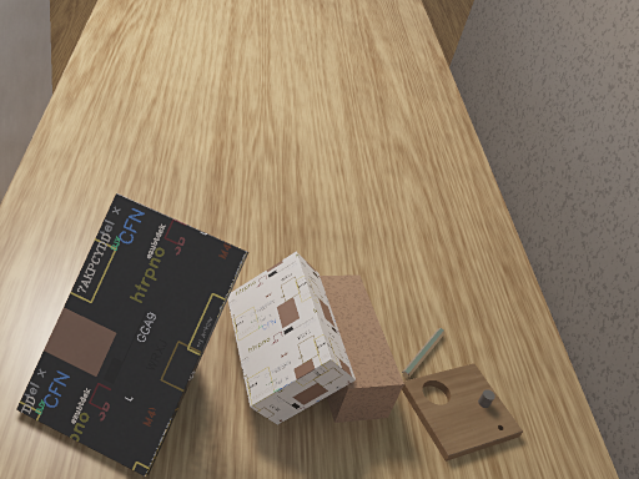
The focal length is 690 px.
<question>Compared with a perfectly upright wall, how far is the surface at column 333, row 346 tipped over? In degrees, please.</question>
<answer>45</answer>
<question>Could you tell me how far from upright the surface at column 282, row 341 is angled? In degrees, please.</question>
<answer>46</answer>
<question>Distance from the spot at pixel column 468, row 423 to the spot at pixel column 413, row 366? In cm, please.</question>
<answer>7</answer>
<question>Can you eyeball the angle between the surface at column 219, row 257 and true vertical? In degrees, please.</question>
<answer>42</answer>
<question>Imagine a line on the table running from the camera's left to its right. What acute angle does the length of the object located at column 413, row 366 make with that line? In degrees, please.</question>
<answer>55</answer>
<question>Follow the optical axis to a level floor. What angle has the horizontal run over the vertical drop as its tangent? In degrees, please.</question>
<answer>51</answer>
